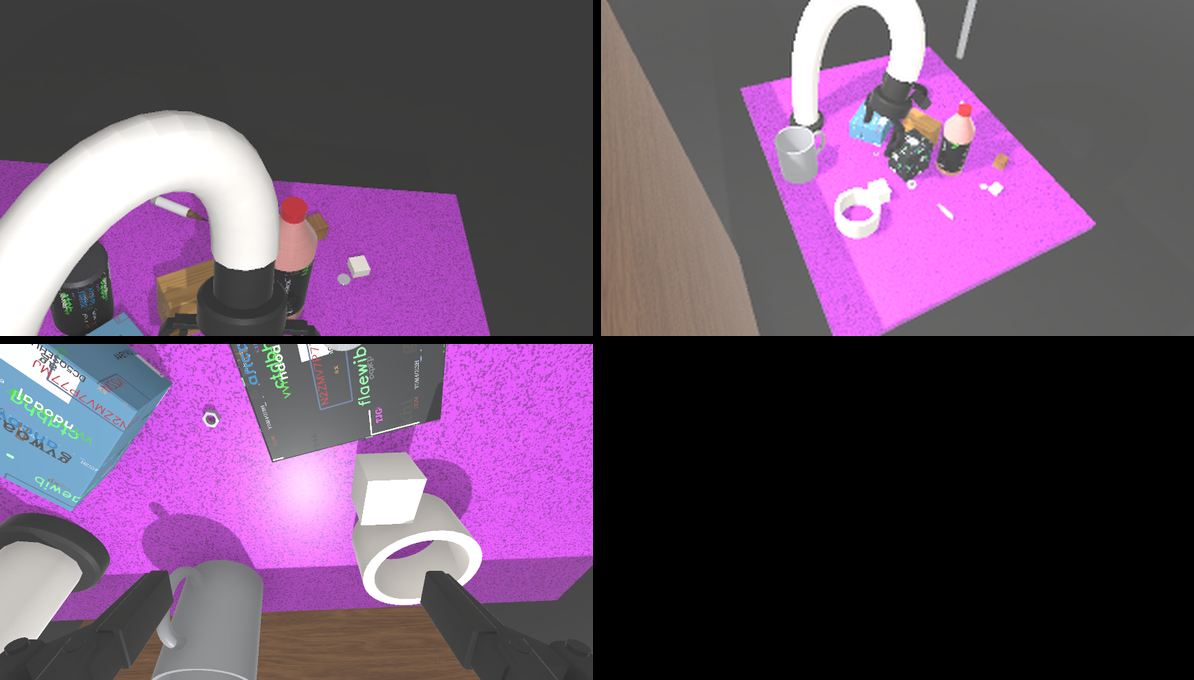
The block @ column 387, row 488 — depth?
7.0 in.
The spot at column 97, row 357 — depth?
5.1 in.
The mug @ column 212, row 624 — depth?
8.7 in.
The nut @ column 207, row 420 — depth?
7.2 in.
